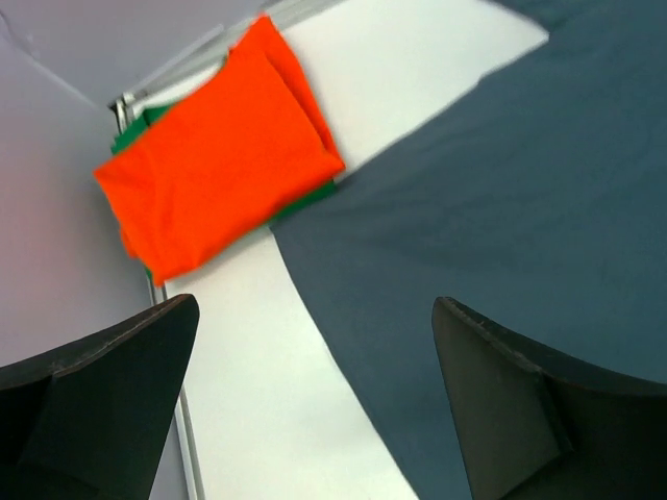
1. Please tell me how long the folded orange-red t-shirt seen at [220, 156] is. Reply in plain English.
The longest measurement of the folded orange-red t-shirt seen at [220, 156] is around 26.3 centimetres.
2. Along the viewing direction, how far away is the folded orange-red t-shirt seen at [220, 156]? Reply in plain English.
In camera coordinates, the folded orange-red t-shirt seen at [220, 156] has a depth of 43.7 centimetres.
